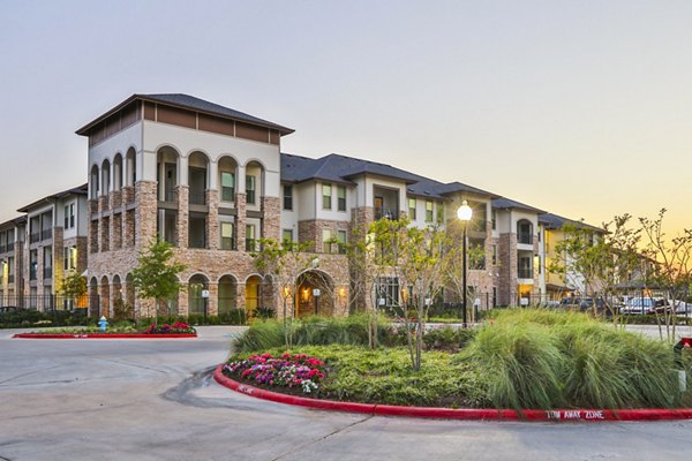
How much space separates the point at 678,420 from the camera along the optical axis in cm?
969

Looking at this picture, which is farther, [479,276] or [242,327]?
[479,276]

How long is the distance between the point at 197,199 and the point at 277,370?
2975 centimetres

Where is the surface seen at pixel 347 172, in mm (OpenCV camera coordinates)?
(128, -4305, 47156)

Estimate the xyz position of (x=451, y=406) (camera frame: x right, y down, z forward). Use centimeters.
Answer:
(164, 273, 991)

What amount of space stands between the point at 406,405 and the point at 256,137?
32.6 meters

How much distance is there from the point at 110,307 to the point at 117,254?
3.55m

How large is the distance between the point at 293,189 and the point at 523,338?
3578 cm

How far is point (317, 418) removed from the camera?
9641 millimetres

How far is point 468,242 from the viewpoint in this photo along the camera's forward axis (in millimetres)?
54531

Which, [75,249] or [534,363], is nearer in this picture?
[534,363]

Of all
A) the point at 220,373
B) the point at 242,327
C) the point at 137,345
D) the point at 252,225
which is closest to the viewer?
the point at 220,373

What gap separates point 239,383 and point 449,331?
7393 mm

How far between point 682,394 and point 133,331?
2330 centimetres

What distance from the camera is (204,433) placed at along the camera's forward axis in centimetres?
857

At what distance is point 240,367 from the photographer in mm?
13672

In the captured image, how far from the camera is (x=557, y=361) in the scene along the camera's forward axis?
34.4 feet

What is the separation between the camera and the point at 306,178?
44188 mm

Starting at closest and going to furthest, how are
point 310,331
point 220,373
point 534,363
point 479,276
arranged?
point 534,363, point 220,373, point 310,331, point 479,276

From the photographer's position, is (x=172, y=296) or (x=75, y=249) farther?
(x=75, y=249)

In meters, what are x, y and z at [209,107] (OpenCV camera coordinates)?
(-8.41, -7.56, 39.28)

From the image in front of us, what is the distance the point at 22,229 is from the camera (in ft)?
196

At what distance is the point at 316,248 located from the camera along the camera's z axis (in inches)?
1726
